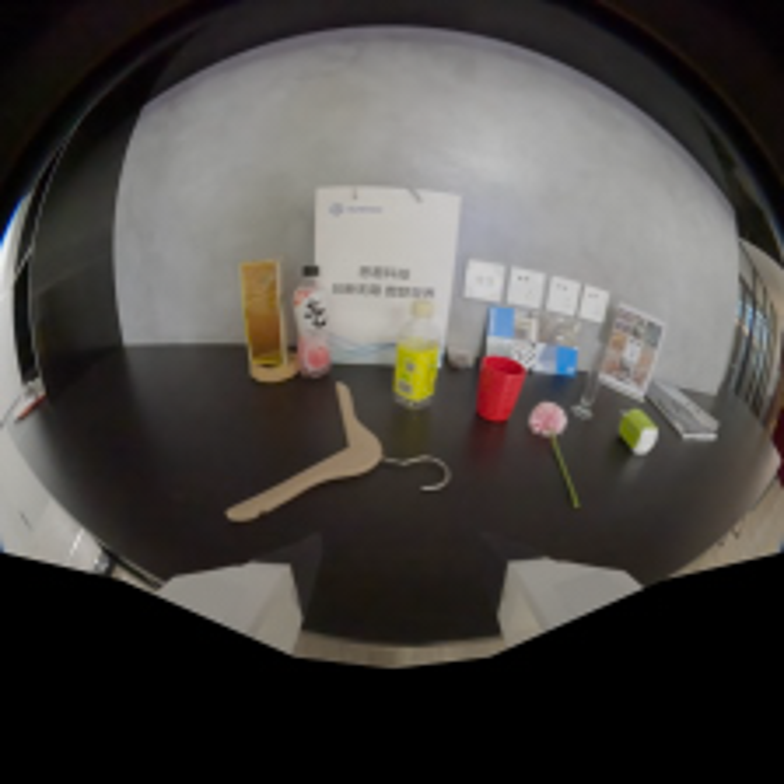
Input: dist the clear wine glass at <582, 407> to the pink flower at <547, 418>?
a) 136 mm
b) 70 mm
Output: a) 136 mm
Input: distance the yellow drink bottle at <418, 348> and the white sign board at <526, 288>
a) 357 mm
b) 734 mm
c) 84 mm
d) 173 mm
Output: a) 357 mm
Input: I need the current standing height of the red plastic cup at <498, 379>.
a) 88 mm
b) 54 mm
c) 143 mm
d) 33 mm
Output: a) 88 mm
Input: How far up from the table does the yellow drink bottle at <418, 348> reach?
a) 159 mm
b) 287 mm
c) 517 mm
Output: a) 159 mm
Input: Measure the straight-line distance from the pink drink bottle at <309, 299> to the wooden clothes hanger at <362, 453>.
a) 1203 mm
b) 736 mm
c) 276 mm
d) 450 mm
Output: c) 276 mm
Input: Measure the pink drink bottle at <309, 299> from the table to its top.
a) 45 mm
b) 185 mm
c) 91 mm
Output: b) 185 mm
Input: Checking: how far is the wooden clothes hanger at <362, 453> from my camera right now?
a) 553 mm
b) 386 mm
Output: b) 386 mm
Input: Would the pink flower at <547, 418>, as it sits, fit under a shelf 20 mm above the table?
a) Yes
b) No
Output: b) No
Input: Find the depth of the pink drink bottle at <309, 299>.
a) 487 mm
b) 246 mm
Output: a) 487 mm
